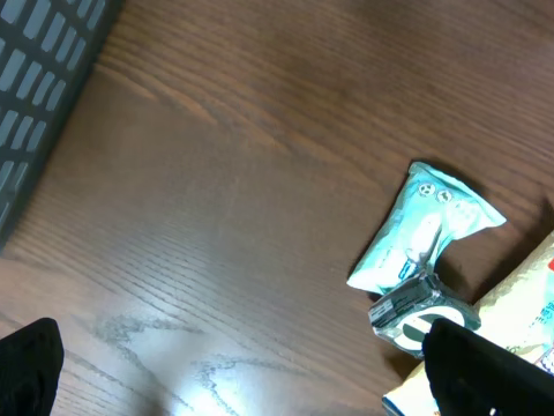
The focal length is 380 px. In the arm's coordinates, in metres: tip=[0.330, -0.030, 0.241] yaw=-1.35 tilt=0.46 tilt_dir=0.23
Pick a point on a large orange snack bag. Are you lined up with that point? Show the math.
Large orange snack bag: pixel (543, 307)
Spot straight below the gripper: (237, 247)
Gap right in the picture ≈ 0.239 m
Gap up in the picture ≈ -0.039 m
Picture right, in the arm's axes = (cos(yaw), sin(yaw)) = (cos(-1.35), sin(-1.35)) = (0.219, -0.976)
Picture up, in the arm's axes = (-sin(yaw), cos(yaw)) = (0.976, 0.219)
Move = gap right × picture right + gap up × picture up = 0.239 × (0.219, -0.976) + (-0.039) × (0.976, 0.219) = (0.014, -0.242) m
Goal = tip + move = (0.330, -0.030) + (0.014, -0.242) = (0.344, -0.272) m
Distance to move = √(0.014² + (-0.242)²) = 0.242 m
Lined up (within 0.02 m)? 0.242 ≥ 0.02, so no
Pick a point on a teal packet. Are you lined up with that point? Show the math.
Teal packet: pixel (440, 213)
Spot straight below the gripper: (237, 247)
Gap right in the picture ≈ 0.168 m
Gap up in the picture ≈ 0.034 m
Picture right, in the arm's axes = (cos(yaw), sin(yaw)) = (cos(-1.35), sin(-1.35)) = (0.219, -0.976)
Picture up, in the arm's axes = (-sin(yaw), cos(yaw)) = (0.976, 0.219)
Move = gap right × picture right + gap up × picture up = 0.168 × (0.219, -0.976) + 0.034 × (0.976, 0.219) = (0.070, -0.157) m
Goal = tip + move = (0.330, -0.030) + (0.070, -0.157) = (0.400, -0.187) m
Distance to move = √(0.070² + (-0.157)²) = 0.172 m
Lined up (within 0.02 m)? 0.172 ≥ 0.02, so no
